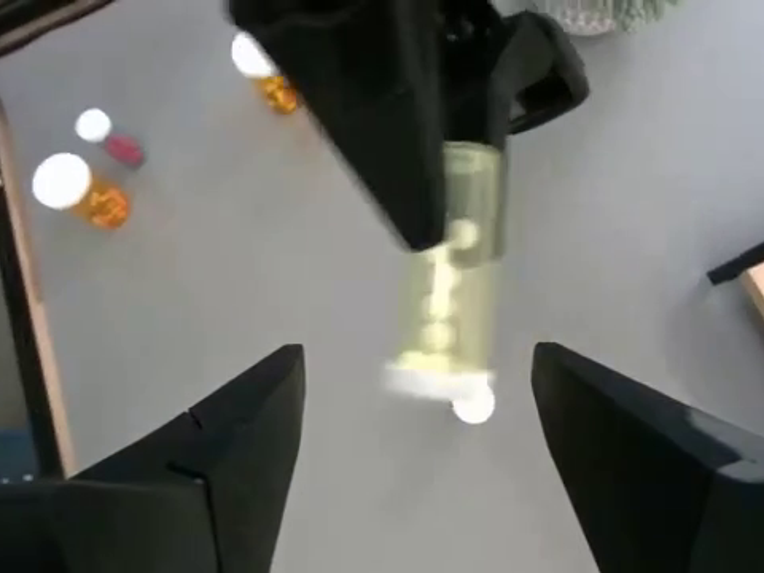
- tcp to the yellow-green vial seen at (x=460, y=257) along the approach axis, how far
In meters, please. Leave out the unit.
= 0.022
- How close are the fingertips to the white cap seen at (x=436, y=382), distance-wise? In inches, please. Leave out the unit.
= 0.5
